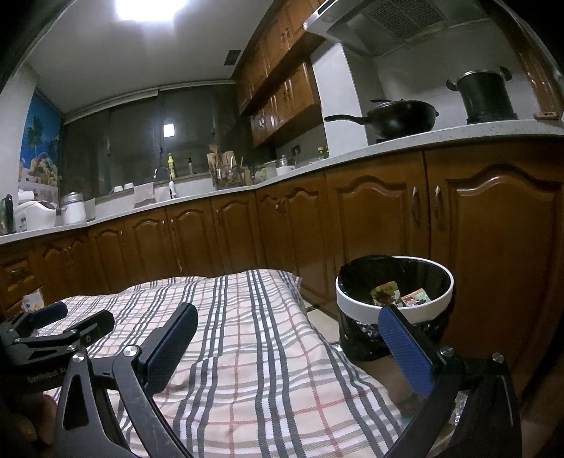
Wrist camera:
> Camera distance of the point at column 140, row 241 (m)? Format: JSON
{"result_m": 1.33}
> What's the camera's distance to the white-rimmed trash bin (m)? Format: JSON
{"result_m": 0.27}
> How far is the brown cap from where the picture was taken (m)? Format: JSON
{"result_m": null}
